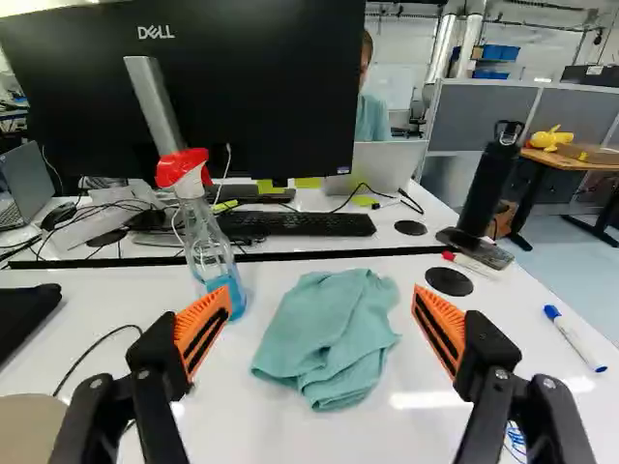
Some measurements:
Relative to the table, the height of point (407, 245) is 0 millimetres.
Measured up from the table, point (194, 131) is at 248 millimetres.
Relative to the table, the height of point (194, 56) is 386 millimetres.
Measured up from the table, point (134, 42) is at 410 millimetres.
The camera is 322 millimetres above the table.
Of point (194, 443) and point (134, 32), point (134, 32) is higher.
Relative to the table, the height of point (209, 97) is 315 millimetres.
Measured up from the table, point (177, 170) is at 245 millimetres.
